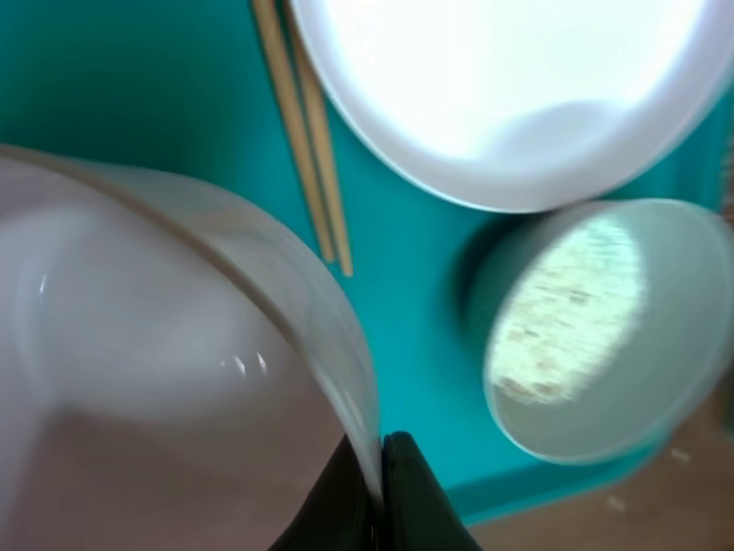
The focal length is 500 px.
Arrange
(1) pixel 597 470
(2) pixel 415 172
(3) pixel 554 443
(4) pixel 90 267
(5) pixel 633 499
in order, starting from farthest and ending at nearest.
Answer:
(5) pixel 633 499, (1) pixel 597 470, (3) pixel 554 443, (2) pixel 415 172, (4) pixel 90 267

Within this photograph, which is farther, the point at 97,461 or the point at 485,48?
the point at 485,48

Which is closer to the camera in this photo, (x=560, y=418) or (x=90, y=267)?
(x=90, y=267)

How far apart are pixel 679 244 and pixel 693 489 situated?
21.9cm

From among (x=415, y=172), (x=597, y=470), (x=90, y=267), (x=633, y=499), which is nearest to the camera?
(x=90, y=267)

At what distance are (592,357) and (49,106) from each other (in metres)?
0.252

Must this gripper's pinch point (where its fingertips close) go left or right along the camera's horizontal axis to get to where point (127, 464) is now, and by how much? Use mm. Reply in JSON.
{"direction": "left", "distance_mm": 67}

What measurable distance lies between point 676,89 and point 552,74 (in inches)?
2.16

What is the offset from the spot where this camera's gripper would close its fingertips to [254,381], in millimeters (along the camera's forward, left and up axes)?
(33, 30, 7)

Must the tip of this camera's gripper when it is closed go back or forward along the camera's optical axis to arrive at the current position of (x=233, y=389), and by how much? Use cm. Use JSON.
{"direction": "forward", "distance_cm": 3.6}

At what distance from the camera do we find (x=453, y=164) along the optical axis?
0.198 m

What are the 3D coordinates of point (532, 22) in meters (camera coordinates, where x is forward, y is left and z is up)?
(0.190, -0.064, 0.098)

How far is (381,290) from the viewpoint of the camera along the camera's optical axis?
0.217 meters

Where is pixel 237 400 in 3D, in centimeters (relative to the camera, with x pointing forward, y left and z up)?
(13.2, 3.4, -3.3)

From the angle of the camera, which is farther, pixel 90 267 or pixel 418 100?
pixel 418 100

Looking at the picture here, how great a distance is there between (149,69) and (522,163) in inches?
5.71

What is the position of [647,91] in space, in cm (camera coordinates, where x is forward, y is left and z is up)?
(20.8, -12.0, 7.9)

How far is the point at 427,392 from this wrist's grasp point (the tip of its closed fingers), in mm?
152

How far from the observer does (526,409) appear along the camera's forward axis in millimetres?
234

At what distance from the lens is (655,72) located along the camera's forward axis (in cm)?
20.6

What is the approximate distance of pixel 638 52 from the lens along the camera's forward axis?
20.4 centimetres

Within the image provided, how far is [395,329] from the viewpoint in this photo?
226 mm

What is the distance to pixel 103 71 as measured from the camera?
0.166m

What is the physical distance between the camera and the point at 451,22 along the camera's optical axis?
0.183 meters

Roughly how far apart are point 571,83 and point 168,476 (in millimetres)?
204

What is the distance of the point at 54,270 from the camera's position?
0.123 metres

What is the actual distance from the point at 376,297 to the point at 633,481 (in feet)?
0.748
